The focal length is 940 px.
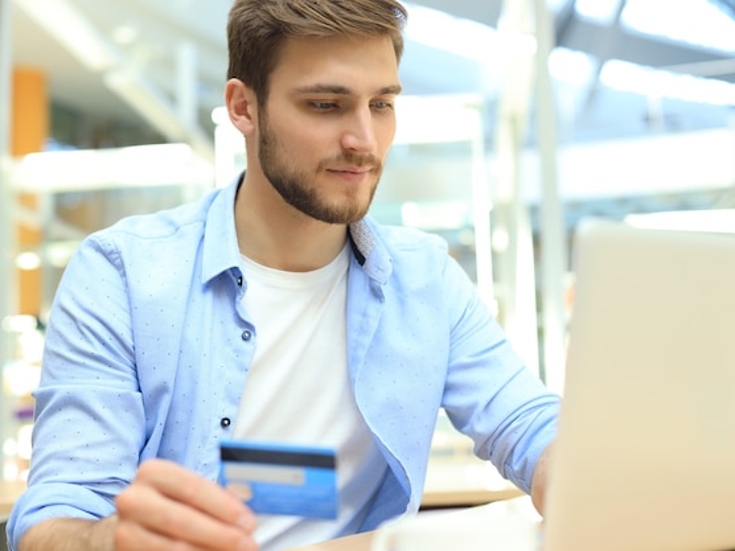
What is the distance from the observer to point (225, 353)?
4.39 feet

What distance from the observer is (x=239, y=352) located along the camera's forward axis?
1341 mm

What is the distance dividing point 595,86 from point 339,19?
650 centimetres

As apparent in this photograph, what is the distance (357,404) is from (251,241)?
0.31 meters

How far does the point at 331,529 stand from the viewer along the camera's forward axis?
52.5 inches

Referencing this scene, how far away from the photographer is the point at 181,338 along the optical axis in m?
1.33

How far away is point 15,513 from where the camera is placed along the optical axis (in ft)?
3.49

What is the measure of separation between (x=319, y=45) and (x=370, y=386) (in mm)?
516

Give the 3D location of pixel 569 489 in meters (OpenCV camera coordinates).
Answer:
(0.15, 0.16, 0.70)

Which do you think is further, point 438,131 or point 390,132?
point 438,131

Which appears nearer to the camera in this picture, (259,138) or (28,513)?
(28,513)

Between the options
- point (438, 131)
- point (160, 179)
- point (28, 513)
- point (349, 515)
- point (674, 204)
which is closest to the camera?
point (28, 513)

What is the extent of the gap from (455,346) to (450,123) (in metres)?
2.72

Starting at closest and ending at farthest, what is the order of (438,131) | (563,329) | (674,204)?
1. (563,329)
2. (438,131)
3. (674,204)

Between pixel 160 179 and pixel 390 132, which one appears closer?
pixel 390 132

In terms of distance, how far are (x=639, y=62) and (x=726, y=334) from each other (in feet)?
22.6

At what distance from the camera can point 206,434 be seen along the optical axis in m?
1.31

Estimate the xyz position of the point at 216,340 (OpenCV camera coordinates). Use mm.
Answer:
(-216, 93, 1344)

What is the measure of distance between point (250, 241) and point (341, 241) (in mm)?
148

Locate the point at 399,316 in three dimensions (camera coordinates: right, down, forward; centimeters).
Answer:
(5, 6, 148)

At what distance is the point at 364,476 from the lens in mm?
1399

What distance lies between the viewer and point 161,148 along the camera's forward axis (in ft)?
19.3

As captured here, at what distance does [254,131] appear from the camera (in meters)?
1.57
